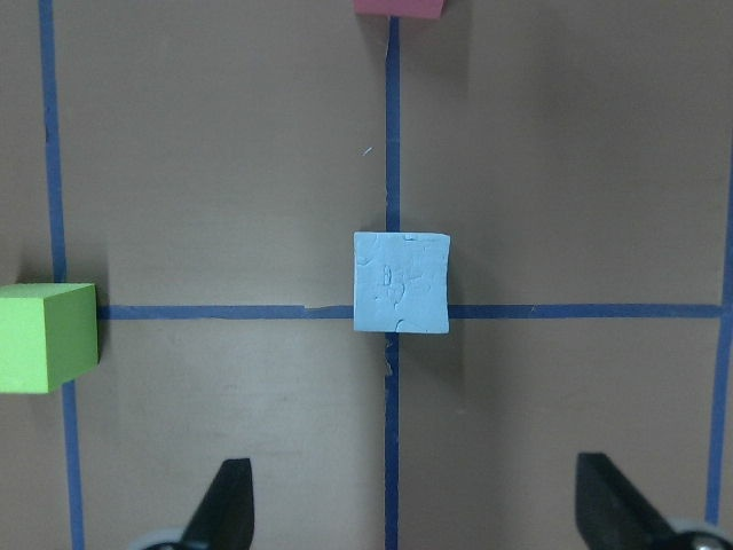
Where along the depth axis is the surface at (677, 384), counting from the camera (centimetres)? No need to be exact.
39 cm
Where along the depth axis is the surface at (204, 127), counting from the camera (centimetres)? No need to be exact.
37 cm
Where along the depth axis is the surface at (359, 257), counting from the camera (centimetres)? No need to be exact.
32 cm
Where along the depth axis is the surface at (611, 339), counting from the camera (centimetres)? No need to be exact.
38 cm
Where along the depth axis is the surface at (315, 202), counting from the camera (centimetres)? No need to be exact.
38 cm
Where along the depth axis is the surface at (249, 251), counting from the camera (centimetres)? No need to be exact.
38 cm
